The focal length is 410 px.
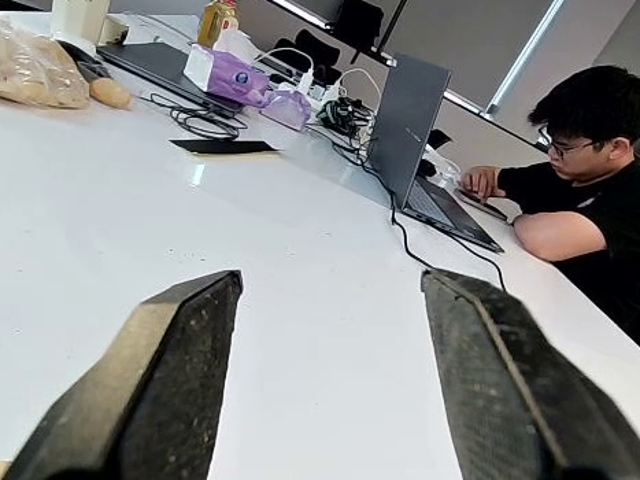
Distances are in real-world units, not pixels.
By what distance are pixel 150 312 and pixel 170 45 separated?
3.399ft

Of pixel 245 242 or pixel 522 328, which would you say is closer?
pixel 522 328

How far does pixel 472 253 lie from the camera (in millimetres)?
724

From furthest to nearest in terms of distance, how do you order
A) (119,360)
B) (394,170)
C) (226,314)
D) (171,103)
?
(394,170) → (171,103) → (226,314) → (119,360)

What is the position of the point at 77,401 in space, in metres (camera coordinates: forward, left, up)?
(0.055, 0.032, -0.021)

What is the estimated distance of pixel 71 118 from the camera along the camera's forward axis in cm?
45.3

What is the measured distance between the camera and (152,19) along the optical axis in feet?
3.807

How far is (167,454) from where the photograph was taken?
0.062 metres

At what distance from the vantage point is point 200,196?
0.437 m

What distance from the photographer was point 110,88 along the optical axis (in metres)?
0.530

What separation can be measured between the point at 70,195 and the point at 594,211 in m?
1.014

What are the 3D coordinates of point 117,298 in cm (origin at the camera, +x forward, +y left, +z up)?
(26.3, 12.9, -3.7)

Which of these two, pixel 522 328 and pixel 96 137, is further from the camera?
pixel 96 137

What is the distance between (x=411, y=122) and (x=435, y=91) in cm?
8.5

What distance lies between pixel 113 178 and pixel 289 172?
30.4 centimetres

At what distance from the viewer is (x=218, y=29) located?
0.838 meters

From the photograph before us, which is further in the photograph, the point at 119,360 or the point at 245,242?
the point at 245,242

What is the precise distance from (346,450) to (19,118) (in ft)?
1.367

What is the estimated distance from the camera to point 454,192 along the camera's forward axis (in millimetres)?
1118

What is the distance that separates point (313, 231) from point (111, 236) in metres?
0.237

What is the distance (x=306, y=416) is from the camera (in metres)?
0.252

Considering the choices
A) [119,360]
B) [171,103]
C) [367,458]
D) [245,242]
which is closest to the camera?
[119,360]

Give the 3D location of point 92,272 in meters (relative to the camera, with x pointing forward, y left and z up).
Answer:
(0.273, 0.150, -0.021)
